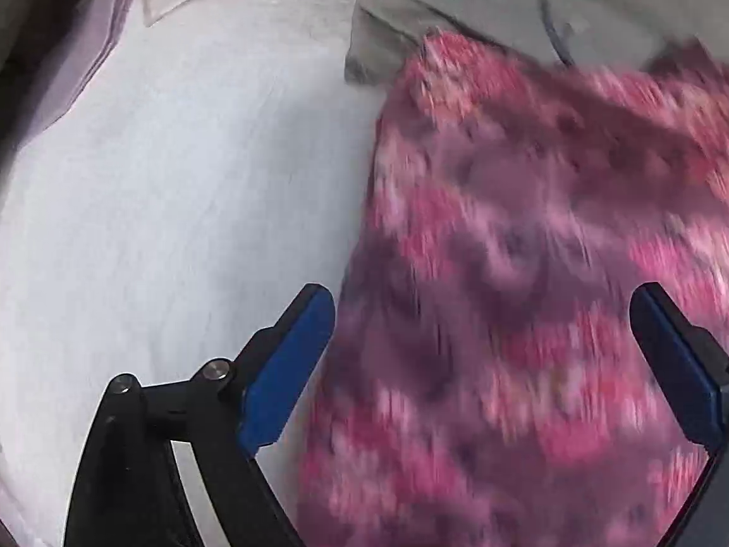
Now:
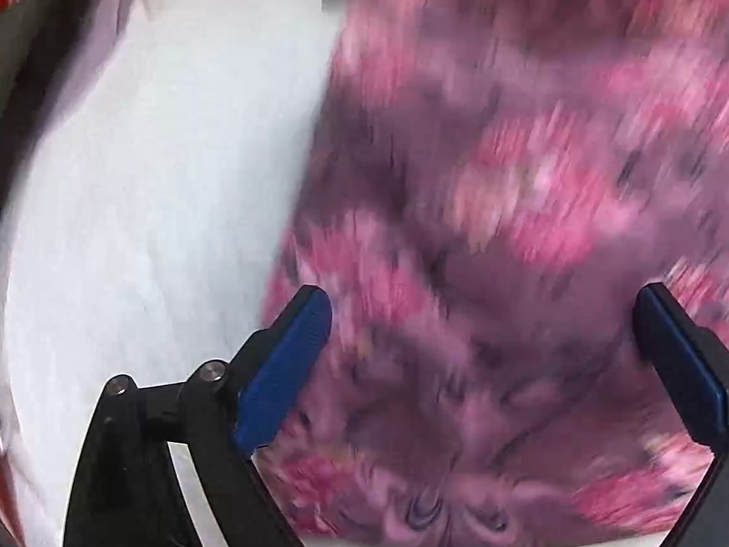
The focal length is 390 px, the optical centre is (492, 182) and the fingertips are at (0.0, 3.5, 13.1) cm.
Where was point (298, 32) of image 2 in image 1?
[316, 98]
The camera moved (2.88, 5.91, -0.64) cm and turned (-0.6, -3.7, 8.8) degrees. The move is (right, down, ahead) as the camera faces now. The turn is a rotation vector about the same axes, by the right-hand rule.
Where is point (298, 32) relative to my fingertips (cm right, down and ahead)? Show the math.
In image 1: (316, 98)
Lens distortion: too large to triangulate
Estimated depth ≈ 21.9 cm
Right of the camera ≈ -12.7 cm
Down from the camera ≈ -9.8 cm
Offset = (right, down, depth) - fingertips = (-12.7, -9.8, 21.9) - (0.0, 3.5, 13.1) = (-12.7, -13.3, 8.8) cm
Between the fingers? no
